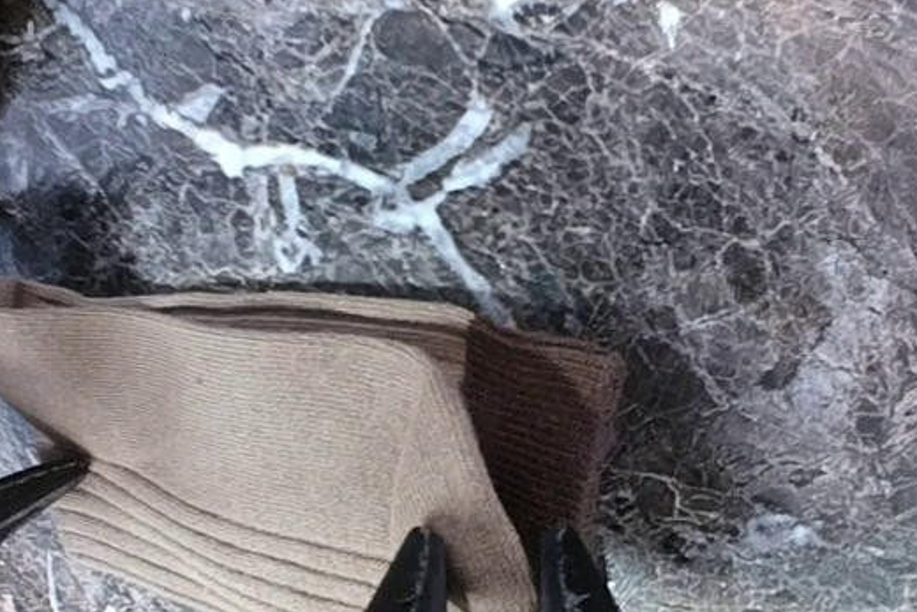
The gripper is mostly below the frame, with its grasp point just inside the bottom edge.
the tan-beige ribbed cloth sock @ 268,434 less than 2.5 cm from the end effector fingertips
No
